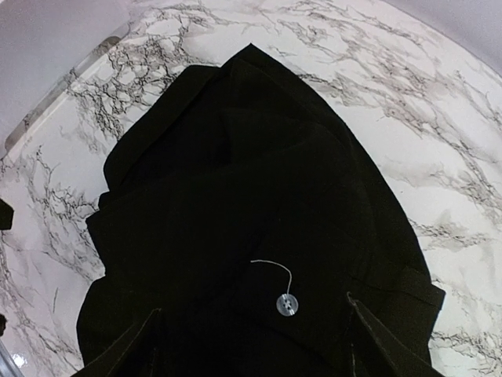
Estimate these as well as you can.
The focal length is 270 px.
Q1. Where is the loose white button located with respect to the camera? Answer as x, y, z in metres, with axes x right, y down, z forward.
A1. [0.022, 0.059, 0.125]

